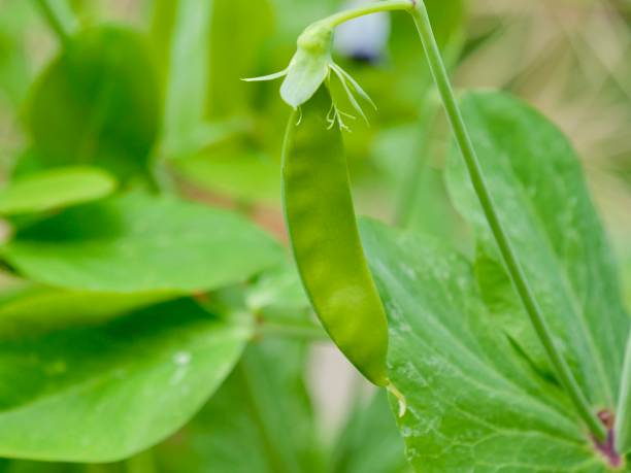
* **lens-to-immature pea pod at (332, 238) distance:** 8.6 inches.
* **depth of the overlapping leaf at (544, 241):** 11.0 inches.
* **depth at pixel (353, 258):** 8.7 inches.
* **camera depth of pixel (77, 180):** 11.9 inches.
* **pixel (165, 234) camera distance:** 12.5 inches.
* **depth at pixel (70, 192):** 11.7 inches.
